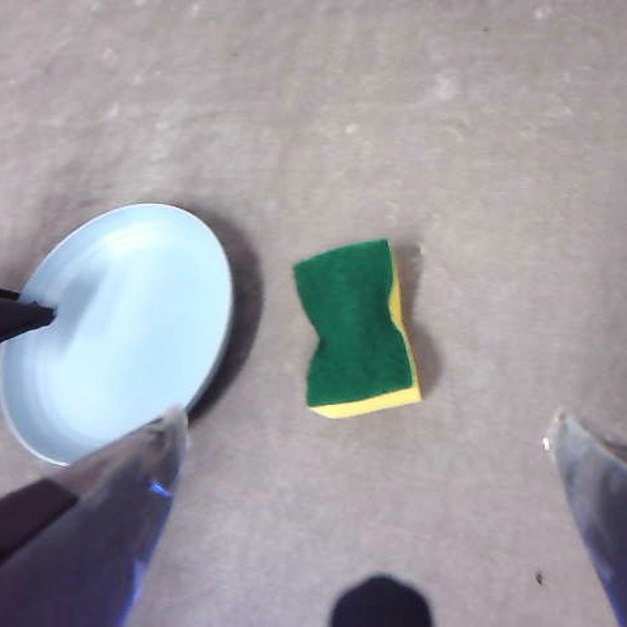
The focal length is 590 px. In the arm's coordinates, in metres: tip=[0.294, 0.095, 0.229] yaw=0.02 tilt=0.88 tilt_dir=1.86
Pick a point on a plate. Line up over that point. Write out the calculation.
Plate: pixel (136, 284)
Going straight down, the gripper lands at: (489, 533)
Offset right in the picture: about -0.258 m
Offset up in the picture: about 0.187 m
Picture right, in the arm's axes = (cos(yaw), sin(yaw)) = (cos(0.02), sin(0.02)) = (1.000, 0.020)
Picture up, in the arm's axes = (-sin(yaw), cos(yaw)) = (-0.020, 1.000)
Move = offset right * picture right + offset up * picture up = -0.258 * (1.000, 0.020) + 0.187 * (-0.020, 1.000) = (-0.262, 0.182) m
Goal = tip + move = (0.294, 0.095) + (-0.262, 0.182) = (0.032, 0.277) m
Length of the move = sqrt((-0.262)^2 + 0.182^2) = 0.319 m
Lined up before moving (within 0.02 m)? 0.319 >= 0.02, so no
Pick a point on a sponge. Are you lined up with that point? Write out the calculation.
Sponge: pixel (363, 371)
Going straight down, the gripper lands at: (489, 533)
Offset right in the picture: about -0.060 m
Offset up in the picture: about 0.084 m
Picture right, in the arm's axes = (cos(yaw), sin(yaw)) = (cos(0.02), sin(0.02)) = (1.000, 0.020)
Picture up, in the arm's axes = (-sin(yaw), cos(yaw)) = (-0.020, 1.000)
Move = offset right * picture right + offset up * picture up = -0.060 * (1.000, 0.020) + 0.084 * (-0.020, 1.000) = (-0.062, 0.083) m
Goal = tip + move = (0.294, 0.095) + (-0.062, 0.083) = (0.232, 0.178) m
Length of the move = sqrt((-0.062)^2 + 0.083^2) = 0.104 m
Lined up (within 0.02 m)? 0.104 >= 0.02, so no
